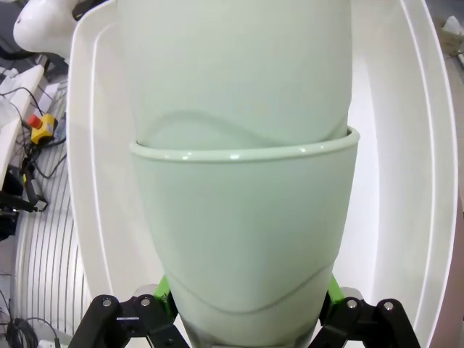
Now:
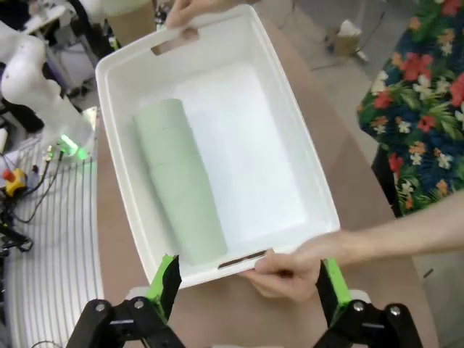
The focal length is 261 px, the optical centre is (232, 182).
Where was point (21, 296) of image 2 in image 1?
[28, 256]
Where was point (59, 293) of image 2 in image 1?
[63, 268]
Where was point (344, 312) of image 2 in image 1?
on the gripper
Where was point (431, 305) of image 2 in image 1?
out of view
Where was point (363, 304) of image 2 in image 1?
on the gripper
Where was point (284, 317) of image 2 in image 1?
out of view
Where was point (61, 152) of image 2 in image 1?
hidden
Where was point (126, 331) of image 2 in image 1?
on the gripper
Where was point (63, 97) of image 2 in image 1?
hidden
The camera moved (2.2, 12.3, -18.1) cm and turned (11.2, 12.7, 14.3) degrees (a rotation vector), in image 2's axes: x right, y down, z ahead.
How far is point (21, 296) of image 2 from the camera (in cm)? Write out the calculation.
Match in image 1: (28, 256)
Lens distortion: too large to triangulate
Depth by eye ≈ 56.9 cm
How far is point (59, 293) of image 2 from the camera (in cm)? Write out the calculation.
Match in image 1: (63, 268)
Lens distortion: too large to triangulate
Depth by eye ≈ 57.7 cm
